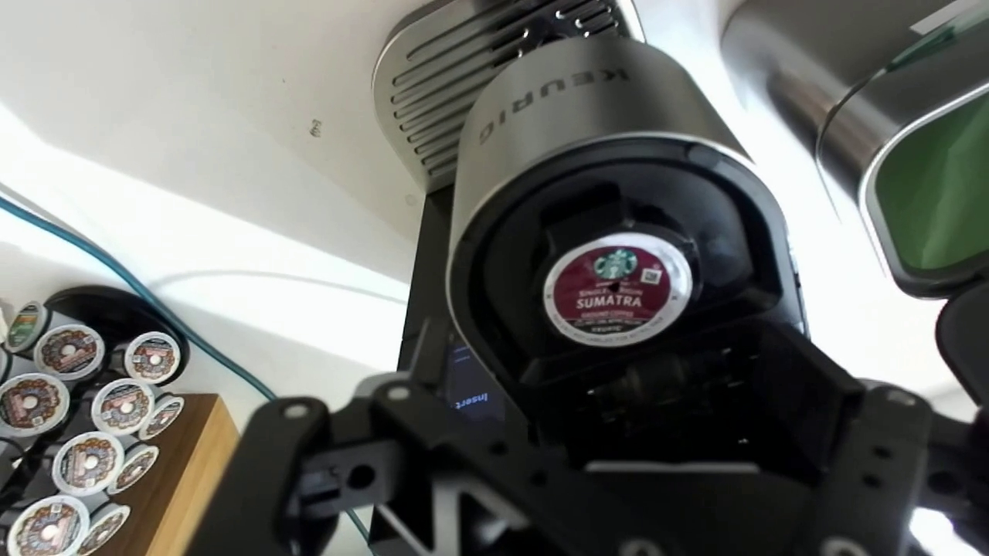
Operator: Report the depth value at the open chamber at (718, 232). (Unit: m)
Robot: roughly 0.194 m
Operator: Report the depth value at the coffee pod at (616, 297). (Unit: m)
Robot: roughly 0.200 m
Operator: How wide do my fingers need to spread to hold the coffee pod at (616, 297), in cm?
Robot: roughly 5.1 cm
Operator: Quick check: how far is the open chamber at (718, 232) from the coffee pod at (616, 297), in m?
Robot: roughly 0.041 m
